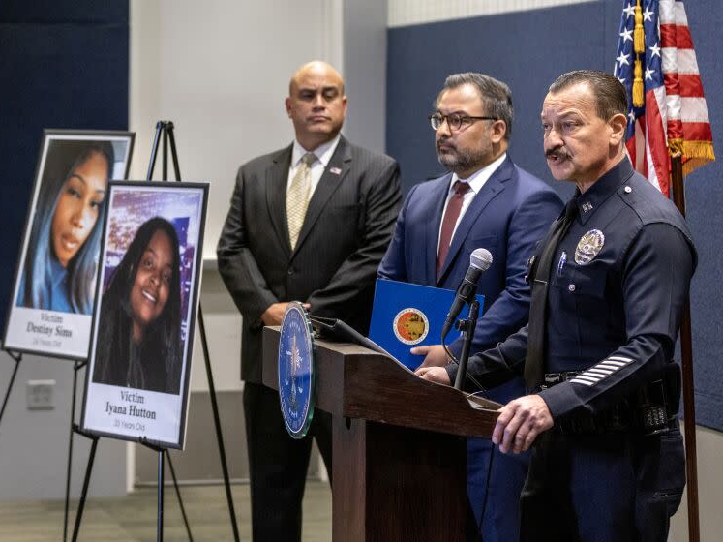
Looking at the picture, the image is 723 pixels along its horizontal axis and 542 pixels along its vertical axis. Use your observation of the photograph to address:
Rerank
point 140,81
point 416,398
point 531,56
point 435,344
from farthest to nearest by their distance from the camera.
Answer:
point 140,81 > point 531,56 > point 435,344 > point 416,398

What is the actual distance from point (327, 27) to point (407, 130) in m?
0.81

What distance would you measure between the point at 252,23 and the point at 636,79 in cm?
516

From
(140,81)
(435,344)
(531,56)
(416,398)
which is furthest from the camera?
(140,81)

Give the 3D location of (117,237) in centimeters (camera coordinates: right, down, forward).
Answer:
(-84, -11, 768)

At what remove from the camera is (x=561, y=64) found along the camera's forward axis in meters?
8.78

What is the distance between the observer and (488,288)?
6.42m

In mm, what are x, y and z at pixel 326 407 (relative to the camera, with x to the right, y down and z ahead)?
(-71, 280, 4566)

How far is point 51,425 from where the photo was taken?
1065 cm

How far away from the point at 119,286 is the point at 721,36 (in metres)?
2.18

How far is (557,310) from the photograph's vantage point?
4.78 meters

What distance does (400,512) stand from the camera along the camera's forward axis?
4540 mm

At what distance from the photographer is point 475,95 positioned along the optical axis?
6510mm

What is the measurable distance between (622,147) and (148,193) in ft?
10.1

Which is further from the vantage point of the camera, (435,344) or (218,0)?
(218,0)

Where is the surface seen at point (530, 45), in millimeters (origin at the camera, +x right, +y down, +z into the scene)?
(697, -930, 9199)

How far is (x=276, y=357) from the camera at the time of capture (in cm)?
535

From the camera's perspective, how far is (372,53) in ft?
37.3

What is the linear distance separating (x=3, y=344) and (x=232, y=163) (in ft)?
8.01

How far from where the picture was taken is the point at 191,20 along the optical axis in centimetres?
1122

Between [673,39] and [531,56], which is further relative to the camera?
[531,56]

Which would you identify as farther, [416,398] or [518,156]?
[518,156]

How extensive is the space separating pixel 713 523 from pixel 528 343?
2.10 metres
